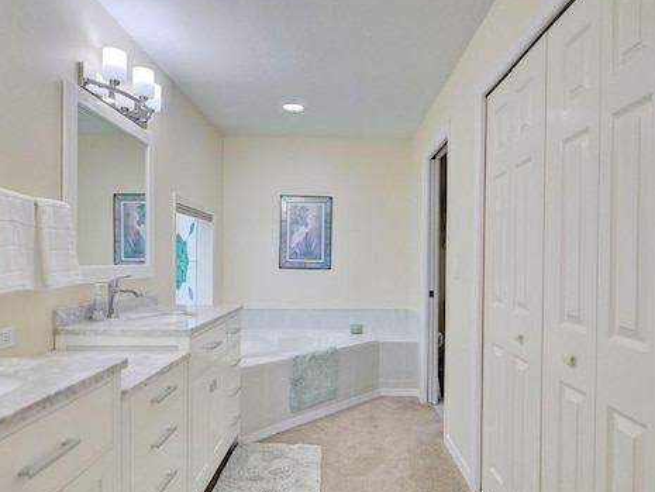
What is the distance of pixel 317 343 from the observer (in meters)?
3.86

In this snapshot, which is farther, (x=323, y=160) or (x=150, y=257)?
(x=323, y=160)

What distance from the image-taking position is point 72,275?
158 centimetres

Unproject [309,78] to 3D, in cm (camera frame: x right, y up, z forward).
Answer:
(-11, 106, 274)

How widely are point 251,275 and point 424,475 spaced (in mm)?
2498

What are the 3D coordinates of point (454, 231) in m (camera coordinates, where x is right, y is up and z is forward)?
(0.77, 0.08, 2.52)

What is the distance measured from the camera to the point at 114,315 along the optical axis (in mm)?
2044

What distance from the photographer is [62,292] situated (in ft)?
5.73

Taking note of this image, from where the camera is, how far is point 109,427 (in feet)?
3.82

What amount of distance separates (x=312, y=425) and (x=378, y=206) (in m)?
2.14

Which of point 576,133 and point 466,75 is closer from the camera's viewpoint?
point 576,133

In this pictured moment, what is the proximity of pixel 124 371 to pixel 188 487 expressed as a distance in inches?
25.9

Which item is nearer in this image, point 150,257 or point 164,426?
point 164,426

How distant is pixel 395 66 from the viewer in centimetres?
254

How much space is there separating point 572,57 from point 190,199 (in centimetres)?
265

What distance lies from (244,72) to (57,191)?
4.59 feet

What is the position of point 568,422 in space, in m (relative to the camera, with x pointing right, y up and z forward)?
(0.74, -0.54, 1.25)

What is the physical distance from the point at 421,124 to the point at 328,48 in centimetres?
152

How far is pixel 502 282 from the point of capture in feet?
5.89

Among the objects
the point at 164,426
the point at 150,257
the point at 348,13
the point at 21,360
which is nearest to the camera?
the point at 21,360

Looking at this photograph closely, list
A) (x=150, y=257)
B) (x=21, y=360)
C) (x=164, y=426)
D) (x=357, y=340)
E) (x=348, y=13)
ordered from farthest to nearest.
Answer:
(x=357, y=340) > (x=150, y=257) > (x=348, y=13) > (x=164, y=426) > (x=21, y=360)

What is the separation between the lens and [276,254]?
419 cm

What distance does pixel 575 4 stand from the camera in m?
1.26
